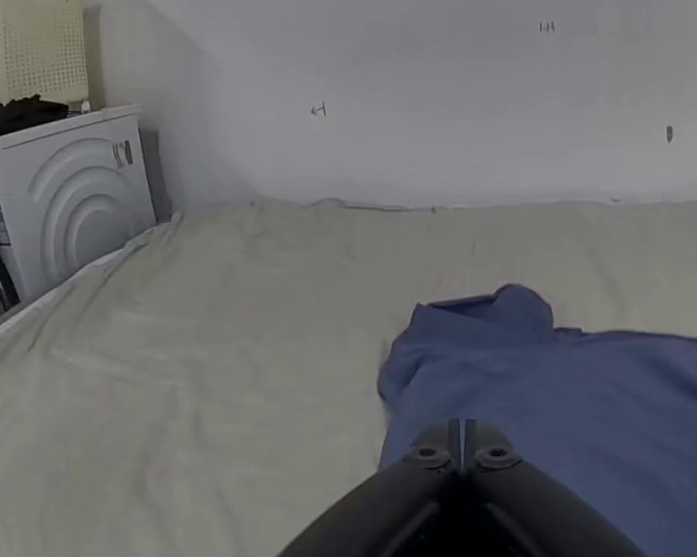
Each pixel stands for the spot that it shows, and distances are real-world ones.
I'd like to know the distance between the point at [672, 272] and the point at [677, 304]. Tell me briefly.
About 11.8 centimetres apart.
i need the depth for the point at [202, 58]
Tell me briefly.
133.1 centimetres.
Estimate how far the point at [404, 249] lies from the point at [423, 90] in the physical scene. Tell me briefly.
They're about 51.2 centimetres apart.
